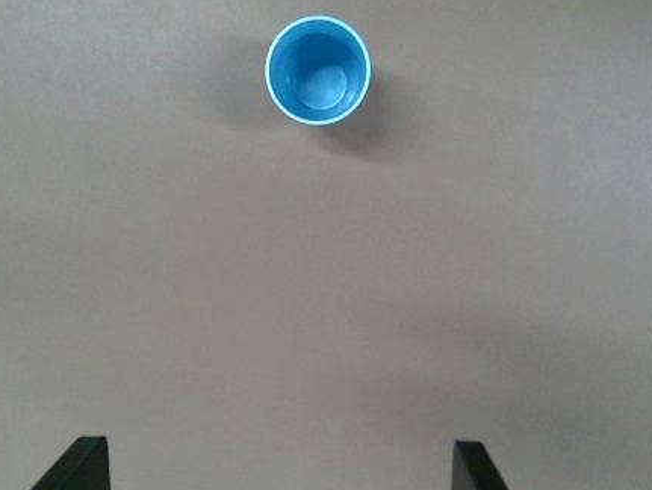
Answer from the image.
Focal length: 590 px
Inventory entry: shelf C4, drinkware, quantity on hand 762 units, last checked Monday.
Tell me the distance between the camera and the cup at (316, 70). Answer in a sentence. Along the camera's viewing axis, the cup at (316, 70) is 536 mm out.
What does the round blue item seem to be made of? It seems to be made of plastic.
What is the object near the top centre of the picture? A blue cup
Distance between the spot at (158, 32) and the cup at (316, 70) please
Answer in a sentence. The estimated distance from the cup at (316, 70) to the spot at (158, 32) is 149 mm.
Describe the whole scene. An open blue cup, seen from above, stands on a plain greyish-beige surface. Two dark gripper fingers show at the bottom edge, one on the left and one on the right. The rest of the surface is bare apart from soft shadows.
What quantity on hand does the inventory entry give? The entry gives 762 units on hand.
